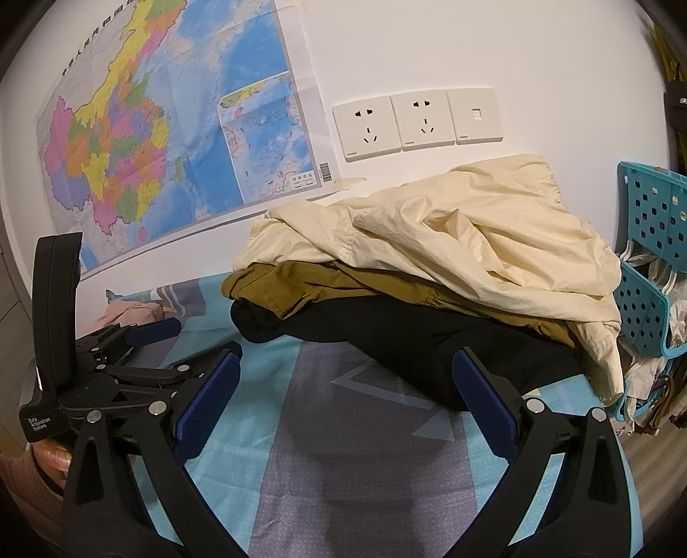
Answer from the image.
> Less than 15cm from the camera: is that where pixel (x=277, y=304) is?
No
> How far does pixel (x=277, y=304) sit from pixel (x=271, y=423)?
13.0cm
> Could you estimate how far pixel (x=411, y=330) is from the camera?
24.1cm
